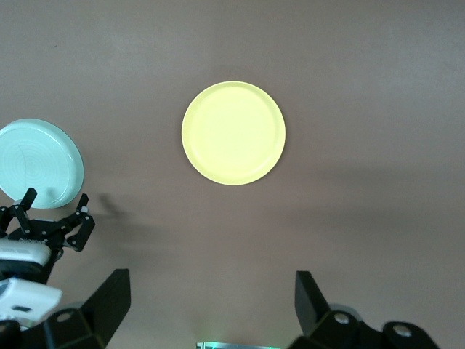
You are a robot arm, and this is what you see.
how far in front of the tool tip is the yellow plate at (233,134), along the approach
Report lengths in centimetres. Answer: 36.6 cm.
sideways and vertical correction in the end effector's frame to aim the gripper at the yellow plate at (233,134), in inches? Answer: Right 0.5 in / up 3.7 in.
